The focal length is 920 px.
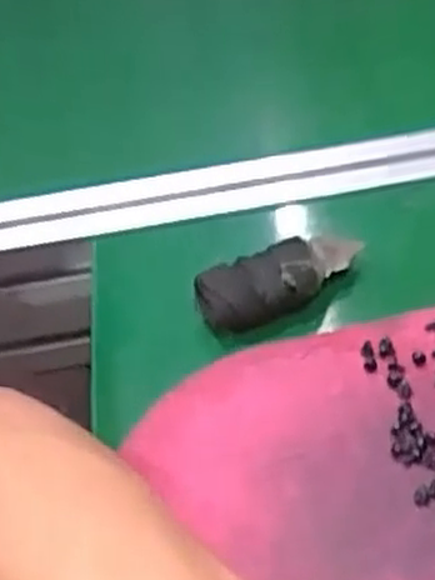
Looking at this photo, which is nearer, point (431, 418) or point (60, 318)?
point (431, 418)

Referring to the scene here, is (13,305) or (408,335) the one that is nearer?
(408,335)

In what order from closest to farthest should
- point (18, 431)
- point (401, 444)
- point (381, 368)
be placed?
point (18, 431), point (401, 444), point (381, 368)

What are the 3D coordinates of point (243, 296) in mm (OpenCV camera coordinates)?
(11, 3, 379)

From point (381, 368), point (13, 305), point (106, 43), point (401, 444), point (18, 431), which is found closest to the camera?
point (18, 431)

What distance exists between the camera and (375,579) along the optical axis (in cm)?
26.9

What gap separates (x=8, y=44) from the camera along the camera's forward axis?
1.24 m

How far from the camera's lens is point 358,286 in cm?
39.9

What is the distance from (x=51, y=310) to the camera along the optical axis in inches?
18.81

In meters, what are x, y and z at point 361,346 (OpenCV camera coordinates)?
(0.055, 0.022, 0.349)

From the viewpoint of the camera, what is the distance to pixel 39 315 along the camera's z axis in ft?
1.55

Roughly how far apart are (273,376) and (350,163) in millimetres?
170

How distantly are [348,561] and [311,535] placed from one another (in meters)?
0.01

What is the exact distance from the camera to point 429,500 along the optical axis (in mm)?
291

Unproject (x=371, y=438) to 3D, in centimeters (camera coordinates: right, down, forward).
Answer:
(5.3, 5.1, 31.3)

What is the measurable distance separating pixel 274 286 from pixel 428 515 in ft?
0.41

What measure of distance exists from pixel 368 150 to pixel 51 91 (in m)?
0.86

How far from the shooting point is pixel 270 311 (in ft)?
1.24

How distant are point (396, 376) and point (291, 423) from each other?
0.151 ft

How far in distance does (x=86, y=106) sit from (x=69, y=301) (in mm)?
843

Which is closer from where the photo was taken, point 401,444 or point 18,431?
point 18,431

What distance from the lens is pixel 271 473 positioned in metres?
0.30

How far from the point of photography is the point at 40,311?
47.3 cm
